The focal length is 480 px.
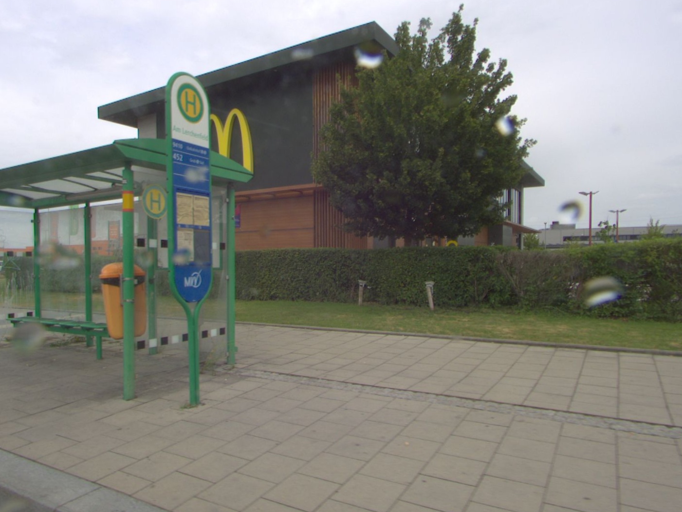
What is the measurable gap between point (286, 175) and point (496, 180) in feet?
37.5

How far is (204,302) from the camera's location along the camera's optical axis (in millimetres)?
4471

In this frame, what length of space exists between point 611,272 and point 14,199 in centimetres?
1079

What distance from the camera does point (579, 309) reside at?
32.1 ft

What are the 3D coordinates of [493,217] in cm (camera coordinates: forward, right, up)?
(1206, 375, 90)

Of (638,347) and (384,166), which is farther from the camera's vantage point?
(384,166)

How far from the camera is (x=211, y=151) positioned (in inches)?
180

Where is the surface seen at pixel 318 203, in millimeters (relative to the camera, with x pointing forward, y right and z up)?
(19787, -939, 2067)

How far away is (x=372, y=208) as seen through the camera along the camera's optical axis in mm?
11029

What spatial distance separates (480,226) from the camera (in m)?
12.0

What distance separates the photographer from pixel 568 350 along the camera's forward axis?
256 inches

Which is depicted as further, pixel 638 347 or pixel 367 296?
pixel 367 296

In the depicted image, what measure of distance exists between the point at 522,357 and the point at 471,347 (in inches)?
28.9

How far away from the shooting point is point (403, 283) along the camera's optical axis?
11.6 meters

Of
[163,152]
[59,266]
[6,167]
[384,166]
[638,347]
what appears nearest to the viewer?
[163,152]

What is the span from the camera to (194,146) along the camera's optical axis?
172 inches

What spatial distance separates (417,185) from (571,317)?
3998 mm

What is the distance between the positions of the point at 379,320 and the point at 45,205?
6.19 meters

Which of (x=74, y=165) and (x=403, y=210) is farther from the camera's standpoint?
(x=403, y=210)

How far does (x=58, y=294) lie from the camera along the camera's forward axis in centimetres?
1721

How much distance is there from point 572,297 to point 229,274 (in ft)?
26.3

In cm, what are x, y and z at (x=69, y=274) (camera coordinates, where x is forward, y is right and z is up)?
(1865, -1095, -71)

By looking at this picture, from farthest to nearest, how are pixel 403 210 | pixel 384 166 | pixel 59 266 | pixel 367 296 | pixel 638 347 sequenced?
pixel 59 266 > pixel 367 296 > pixel 403 210 > pixel 384 166 > pixel 638 347
